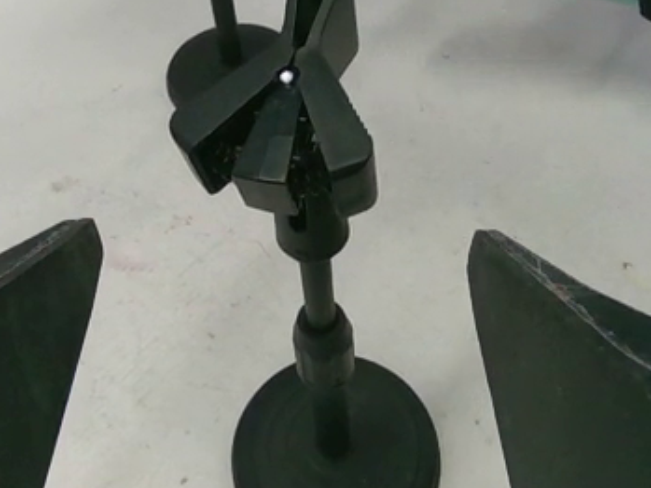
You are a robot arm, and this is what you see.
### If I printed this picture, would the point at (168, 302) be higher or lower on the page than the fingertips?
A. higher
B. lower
B

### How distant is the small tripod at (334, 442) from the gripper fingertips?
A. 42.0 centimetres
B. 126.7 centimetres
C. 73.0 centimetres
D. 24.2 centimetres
D

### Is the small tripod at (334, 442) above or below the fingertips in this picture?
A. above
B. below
B

